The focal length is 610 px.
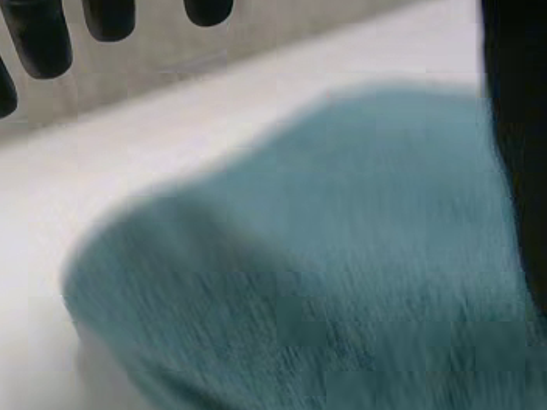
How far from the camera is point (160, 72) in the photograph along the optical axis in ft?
2.251

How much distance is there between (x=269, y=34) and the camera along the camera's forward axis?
743mm

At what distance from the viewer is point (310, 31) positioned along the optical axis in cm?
77.4

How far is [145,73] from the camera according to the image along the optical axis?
2.221ft

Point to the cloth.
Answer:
[383,357]
